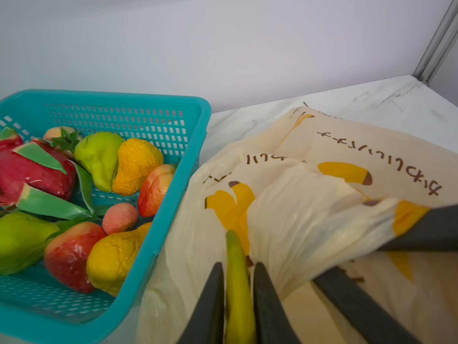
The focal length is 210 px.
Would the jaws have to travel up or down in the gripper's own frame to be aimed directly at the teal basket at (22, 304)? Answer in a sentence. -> In the tool frame, the vertical direction toward the teal basket at (22, 304) is down.
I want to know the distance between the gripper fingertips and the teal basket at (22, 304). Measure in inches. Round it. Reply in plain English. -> Straight-line range from the fingertips to the teal basket at (22, 304): 7 in.
